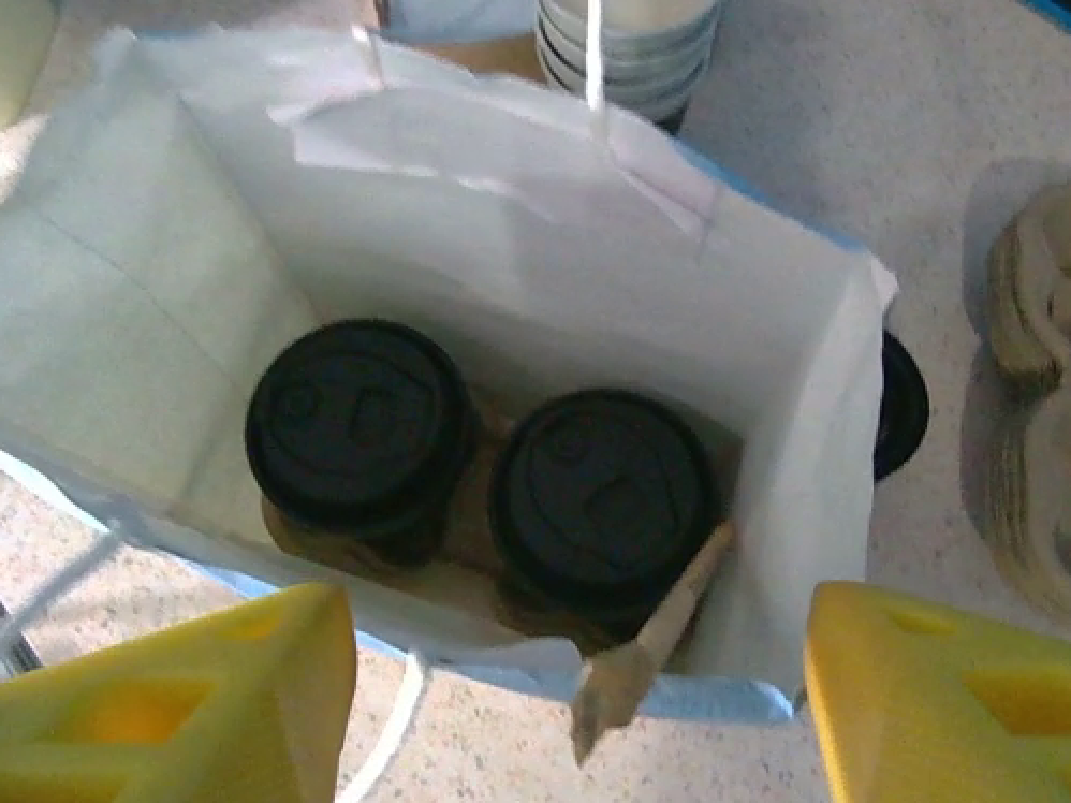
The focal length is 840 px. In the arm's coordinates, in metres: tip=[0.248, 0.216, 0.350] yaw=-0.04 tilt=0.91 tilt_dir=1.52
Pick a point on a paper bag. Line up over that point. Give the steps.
Paper bag: pixel (241, 192)
Spot straight below the gripper: (573, 665)
Gap right in the image ≈ -0.118 m
Gap up in the image ≈ 0.161 m
Image right, in the arm's axes = (cos(yaw), sin(yaw)) = (cos(-0.04), sin(-0.04)) = (0.999, -0.040)
Image up, in the arm's axes = (-sin(yaw), cos(yaw)) = (0.040, 0.999)
Move = gap right · image right + gap up · image up = -0.118 · (0.999, -0.040) + 0.161 · (0.040, 0.999) = (-0.111, 0.166) m
New position = tip + move = (0.248, 0.216) + (-0.111, 0.166) = (0.137, 0.382) m
Length of the move = √((-0.111)² + 0.166²) = 0.200 m
Already lined up (within 0.02 m)? 0.200 ≥ 0.02, so no
